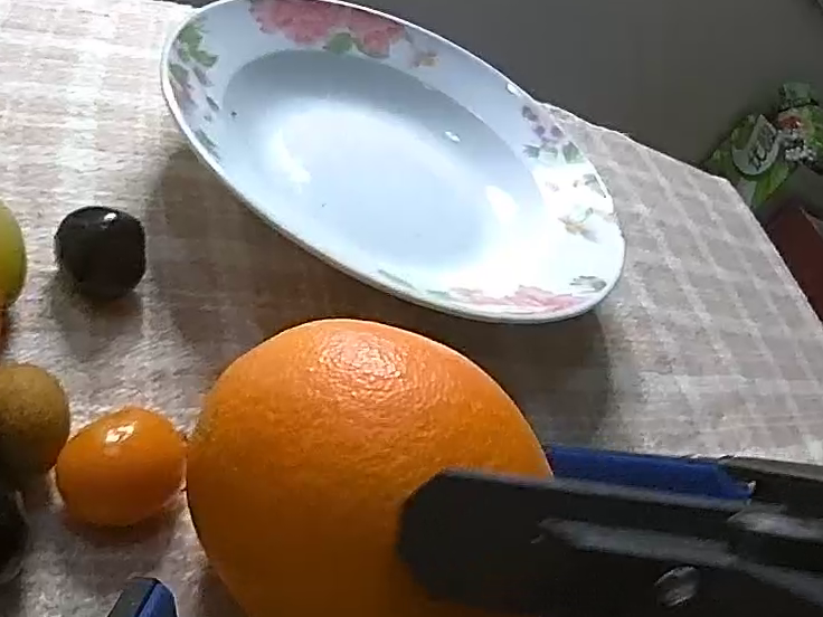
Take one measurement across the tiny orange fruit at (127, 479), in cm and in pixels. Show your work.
True size ≈ 2.3 cm
Endpoints: (99, 418), (146, 520)
Apparent size = sqrt((146 - 99)^2 + (520 - 418)^2) = 112 px
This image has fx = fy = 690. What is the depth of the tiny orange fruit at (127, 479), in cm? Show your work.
Depth = focal length * true size / apparent size = 690 * 2.3 / 112 = 14.2 cm
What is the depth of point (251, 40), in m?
0.231
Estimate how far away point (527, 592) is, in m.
0.084
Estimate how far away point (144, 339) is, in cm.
17.2
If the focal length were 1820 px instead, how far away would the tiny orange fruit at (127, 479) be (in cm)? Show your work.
Depth = focal length * true size / apparent size = 1820 * 2.3 / 112 = 37.4 cm
